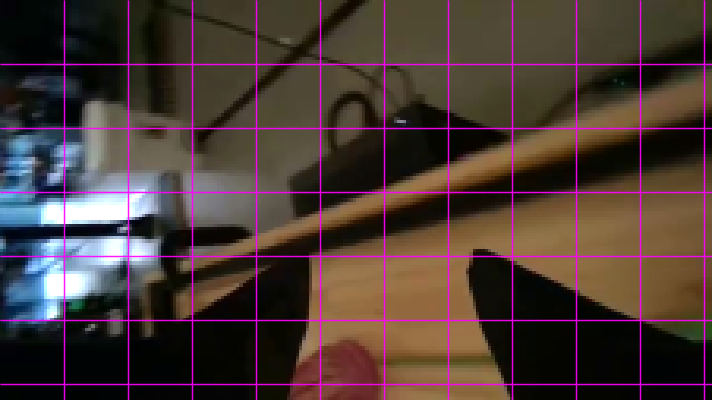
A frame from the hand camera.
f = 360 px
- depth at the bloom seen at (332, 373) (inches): 12.5
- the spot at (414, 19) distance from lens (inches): 52.0
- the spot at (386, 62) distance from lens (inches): 55.5
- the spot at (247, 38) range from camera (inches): 84.1
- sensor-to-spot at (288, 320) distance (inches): 3.2
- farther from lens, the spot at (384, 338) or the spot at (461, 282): spot at (384, 338)
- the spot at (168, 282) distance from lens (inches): 25.6
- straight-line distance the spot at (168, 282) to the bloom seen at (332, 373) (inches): 18.2
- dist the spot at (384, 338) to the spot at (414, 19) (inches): 50.6
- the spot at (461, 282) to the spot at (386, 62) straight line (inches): 50.7
